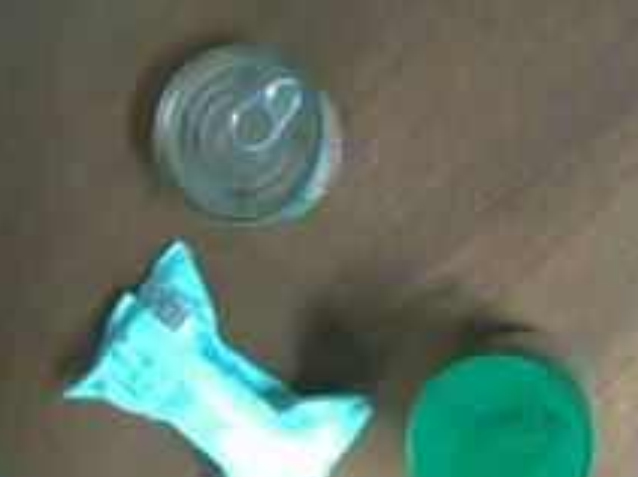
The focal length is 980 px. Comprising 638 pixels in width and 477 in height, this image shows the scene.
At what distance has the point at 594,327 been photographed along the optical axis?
41.1cm

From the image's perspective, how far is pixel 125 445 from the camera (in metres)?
0.475

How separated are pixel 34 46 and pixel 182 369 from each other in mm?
179

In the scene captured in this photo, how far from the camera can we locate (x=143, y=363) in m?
0.431

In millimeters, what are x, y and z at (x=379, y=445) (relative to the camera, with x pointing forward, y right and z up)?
(439, 28, -93)

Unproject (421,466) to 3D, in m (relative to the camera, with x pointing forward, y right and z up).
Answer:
(0.348, 0.038, -0.082)

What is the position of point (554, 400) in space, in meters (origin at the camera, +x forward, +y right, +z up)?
(0.335, 0.083, -0.056)

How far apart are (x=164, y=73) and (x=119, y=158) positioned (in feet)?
0.149

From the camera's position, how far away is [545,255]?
0.417 metres

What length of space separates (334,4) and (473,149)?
0.299ft

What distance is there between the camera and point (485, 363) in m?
0.342

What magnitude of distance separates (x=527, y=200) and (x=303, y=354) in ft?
0.402

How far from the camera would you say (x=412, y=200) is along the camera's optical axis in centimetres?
43.3

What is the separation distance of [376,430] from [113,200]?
6.47 inches

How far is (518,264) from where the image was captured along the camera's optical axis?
420 millimetres

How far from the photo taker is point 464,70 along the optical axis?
42.6cm

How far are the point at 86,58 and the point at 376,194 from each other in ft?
0.511

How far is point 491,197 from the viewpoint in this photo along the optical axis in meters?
0.423
